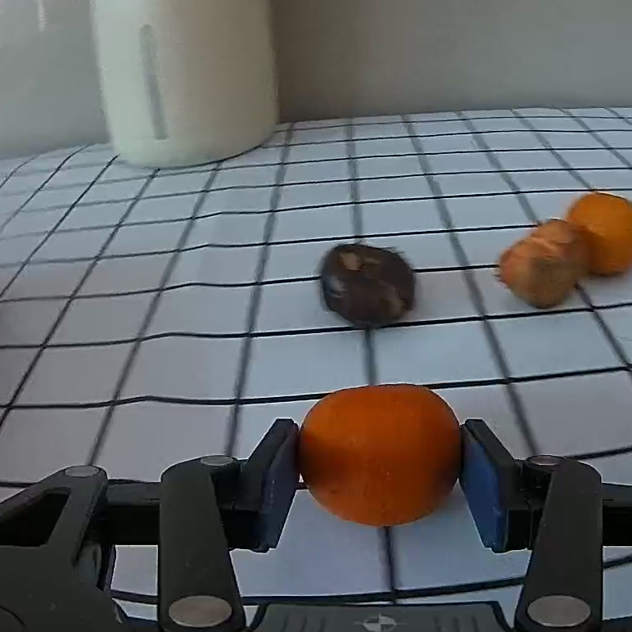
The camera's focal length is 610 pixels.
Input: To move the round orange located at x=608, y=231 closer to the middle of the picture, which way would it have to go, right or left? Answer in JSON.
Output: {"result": "left"}
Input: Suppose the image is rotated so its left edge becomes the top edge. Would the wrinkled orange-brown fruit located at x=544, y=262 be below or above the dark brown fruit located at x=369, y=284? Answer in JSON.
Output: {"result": "below"}
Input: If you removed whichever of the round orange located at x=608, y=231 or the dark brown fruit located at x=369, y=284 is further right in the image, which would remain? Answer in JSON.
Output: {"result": "the dark brown fruit"}
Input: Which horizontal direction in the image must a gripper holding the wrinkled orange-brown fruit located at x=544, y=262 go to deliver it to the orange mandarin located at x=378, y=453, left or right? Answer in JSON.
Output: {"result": "left"}
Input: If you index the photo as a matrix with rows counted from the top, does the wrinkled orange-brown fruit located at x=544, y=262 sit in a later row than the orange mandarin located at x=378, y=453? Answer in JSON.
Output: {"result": "no"}
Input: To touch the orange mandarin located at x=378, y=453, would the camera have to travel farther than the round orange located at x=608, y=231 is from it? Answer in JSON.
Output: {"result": "no"}
